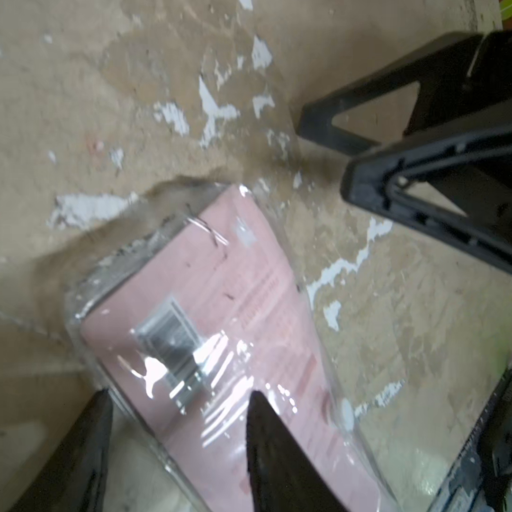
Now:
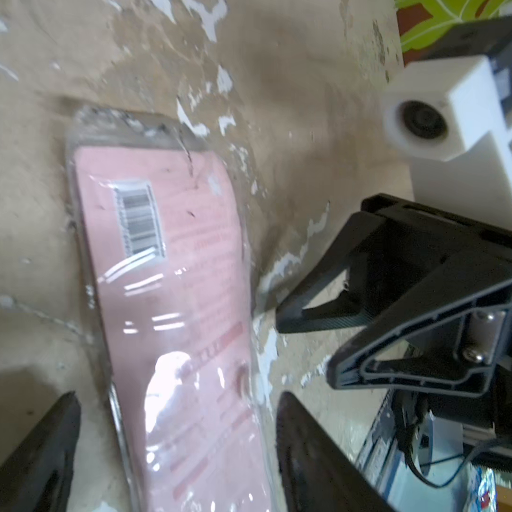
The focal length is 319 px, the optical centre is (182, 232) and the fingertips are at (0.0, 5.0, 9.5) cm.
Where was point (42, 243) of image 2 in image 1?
[23, 239]
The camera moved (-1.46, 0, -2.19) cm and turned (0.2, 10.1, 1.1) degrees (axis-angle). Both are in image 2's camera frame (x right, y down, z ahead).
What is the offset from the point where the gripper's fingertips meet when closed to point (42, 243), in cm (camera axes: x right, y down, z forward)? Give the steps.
Same point in image 1: (23, 239)
Lens distortion: small
Corrected for the turn = (23, 239) rotated by (-0.2, -10.1, -1.1) degrees = (-55, 245)
Disparity in x = -55 - 42 = -97 px
Pixels from centre = -55 - 182 = -237 px
Depth = (focal length * move right - pixels from centre * move ahead) / disparity = (319 * (-1.46) - (-237) * (-2.19)) / (-97) = (-465.74 - 519.03) / (-97) = -984.77 / (-97) = 10.2 cm
Right of the camera = (x - centre x) * depth / focal length = (42 - 182) * 10.2 / 319 = -4.5 cm
Down from the camera = (y - centre y) * depth / focal length = (243 - 232) * 10.2 / 319 = 0.4 cm
Offset = (right, down, depth) - fingertips = (-4.5, 0.4, 10.2) - (0.0, 5.0, 9.5) = (-4.5, -4.6, 0.7) cm
If I closed now, would that point be between the fingertips? no
